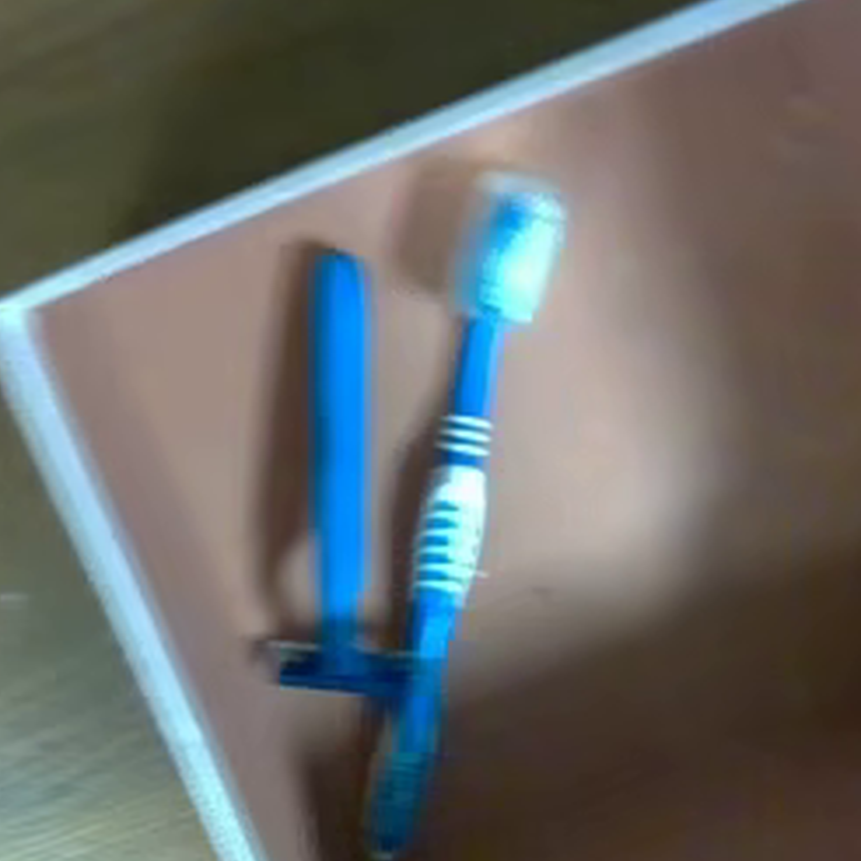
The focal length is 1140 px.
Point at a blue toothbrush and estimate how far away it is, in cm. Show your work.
Location: (502, 274)
Opposite edges: (367, 835), (528, 179)
Span in pixels = √((528 − 367)² + (835 − 179)²) = 675 px
True span ≈ 18.5 cm
Distance = focal length × true span ÷ span in pixels = 1140 × 18.5 ÷ 675 = 31.2 cm
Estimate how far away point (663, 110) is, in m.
0.286
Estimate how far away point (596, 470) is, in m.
0.306
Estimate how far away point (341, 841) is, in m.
0.325
